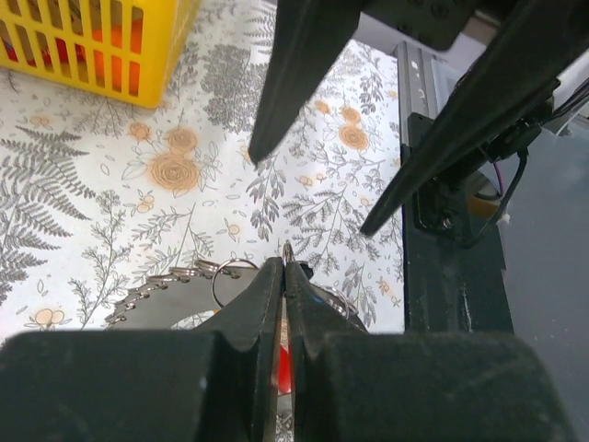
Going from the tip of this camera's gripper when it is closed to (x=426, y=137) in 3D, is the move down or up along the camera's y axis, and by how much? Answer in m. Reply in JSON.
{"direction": "up", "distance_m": 0.043}

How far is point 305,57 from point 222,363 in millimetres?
104

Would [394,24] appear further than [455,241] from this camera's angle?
No

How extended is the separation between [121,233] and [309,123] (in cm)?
24.7

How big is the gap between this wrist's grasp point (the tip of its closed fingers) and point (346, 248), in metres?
0.203

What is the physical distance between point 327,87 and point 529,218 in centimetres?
31.7

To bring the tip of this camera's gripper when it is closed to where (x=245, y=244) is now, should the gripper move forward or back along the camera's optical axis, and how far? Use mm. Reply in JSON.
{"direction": "forward", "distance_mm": 161}

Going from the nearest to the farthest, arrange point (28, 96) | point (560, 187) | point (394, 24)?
point (394, 24)
point (28, 96)
point (560, 187)

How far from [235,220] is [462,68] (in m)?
0.547

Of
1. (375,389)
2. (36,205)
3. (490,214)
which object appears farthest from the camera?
(490,214)

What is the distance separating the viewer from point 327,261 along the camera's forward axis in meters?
0.328

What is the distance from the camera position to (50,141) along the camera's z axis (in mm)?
302

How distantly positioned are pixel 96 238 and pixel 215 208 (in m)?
0.098

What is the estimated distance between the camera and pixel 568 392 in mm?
338

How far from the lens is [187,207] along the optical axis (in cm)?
31.2

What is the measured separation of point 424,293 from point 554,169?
386mm

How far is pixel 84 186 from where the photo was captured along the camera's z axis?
0.291 meters

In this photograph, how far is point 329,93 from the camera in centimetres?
47.1

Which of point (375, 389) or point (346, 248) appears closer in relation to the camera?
point (375, 389)

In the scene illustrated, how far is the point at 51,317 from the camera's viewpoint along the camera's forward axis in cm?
23.5

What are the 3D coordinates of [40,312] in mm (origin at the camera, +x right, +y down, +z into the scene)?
(-162, 58, 234)

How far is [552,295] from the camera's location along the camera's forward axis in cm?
40.4

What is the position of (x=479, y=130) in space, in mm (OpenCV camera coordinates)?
(53, -26, 98)

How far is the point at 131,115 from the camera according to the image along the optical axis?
0.345 meters

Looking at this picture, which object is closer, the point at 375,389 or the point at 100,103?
the point at 375,389

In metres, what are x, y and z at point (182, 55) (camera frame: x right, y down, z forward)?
(-0.121, -0.195, 0.415)

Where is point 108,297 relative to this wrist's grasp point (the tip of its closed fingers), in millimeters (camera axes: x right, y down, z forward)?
(-125, 34, 103)
